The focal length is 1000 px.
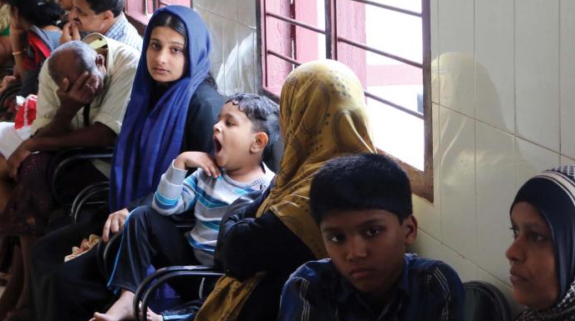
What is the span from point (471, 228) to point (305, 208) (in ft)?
1.41

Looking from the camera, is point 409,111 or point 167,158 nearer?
point 409,111

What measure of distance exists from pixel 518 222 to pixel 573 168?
137 millimetres

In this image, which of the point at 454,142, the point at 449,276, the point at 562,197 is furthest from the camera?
the point at 454,142

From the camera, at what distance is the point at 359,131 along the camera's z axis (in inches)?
105

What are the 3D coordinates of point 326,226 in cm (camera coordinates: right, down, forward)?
(8, 14, 215)

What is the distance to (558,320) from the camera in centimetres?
173

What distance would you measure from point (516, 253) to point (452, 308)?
0.30 metres

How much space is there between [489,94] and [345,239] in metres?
0.51

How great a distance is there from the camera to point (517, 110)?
2.20 meters

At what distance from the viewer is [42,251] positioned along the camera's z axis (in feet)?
12.5

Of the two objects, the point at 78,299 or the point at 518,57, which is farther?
the point at 78,299

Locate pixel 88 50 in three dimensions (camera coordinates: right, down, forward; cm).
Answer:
(-87, -48, 436)

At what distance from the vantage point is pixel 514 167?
7.30 feet

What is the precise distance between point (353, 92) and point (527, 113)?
649 mm

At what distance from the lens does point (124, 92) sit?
4.33 m

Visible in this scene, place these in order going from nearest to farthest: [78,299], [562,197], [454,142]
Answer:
[562,197]
[454,142]
[78,299]

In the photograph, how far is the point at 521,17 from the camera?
215cm

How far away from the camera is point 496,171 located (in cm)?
231

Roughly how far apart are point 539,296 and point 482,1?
0.86 metres

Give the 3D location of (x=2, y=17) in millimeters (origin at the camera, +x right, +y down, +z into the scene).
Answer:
(-1995, -1002, 6997)

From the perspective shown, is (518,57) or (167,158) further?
(167,158)

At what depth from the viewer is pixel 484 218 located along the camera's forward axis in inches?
94.1
